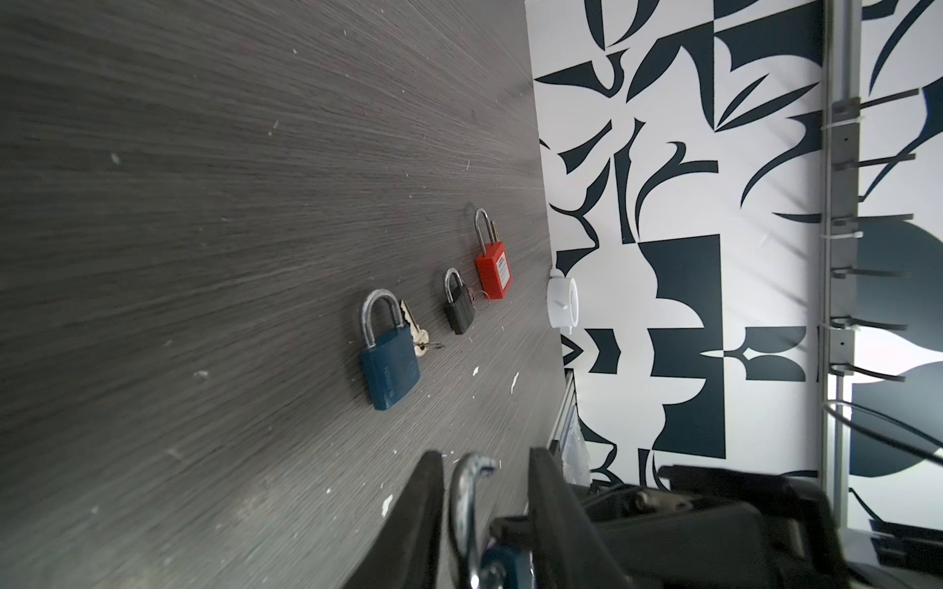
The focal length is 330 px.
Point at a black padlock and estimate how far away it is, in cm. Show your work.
Pixel: (459, 311)
Opposite edges: (448, 270), (466, 330)
Apparent size = √((466 - 448)² + (330 - 270)²) = 63 px
Actual size ≈ 5.1 cm
Depth = focal length × actual size / apparent size = 330 × 5.1 / 63 = 26.7 cm
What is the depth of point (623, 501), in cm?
13.7
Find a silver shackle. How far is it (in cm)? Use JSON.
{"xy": [381, 293], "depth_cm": 19.4}
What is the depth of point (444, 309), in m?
0.274
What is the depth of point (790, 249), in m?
0.555
